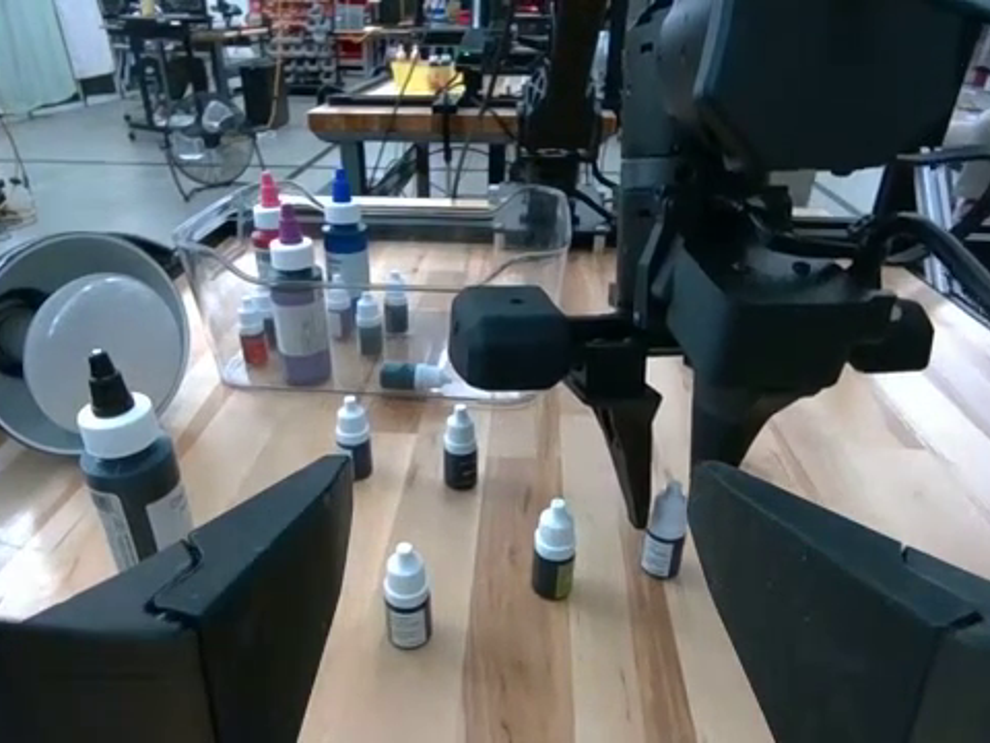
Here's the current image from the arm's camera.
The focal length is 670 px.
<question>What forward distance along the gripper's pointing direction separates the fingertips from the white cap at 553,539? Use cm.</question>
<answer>14.9 cm</answer>
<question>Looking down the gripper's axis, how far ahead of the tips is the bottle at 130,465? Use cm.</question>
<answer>13.3 cm</answer>
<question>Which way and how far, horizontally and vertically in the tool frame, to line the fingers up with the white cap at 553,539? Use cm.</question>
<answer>Right by 2.4 cm / down by 10.8 cm</answer>
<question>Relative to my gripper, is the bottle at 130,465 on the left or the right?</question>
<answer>Left</answer>
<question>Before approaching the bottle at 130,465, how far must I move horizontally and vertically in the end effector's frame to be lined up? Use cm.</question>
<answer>Left by 14.3 cm / down by 6.5 cm</answer>
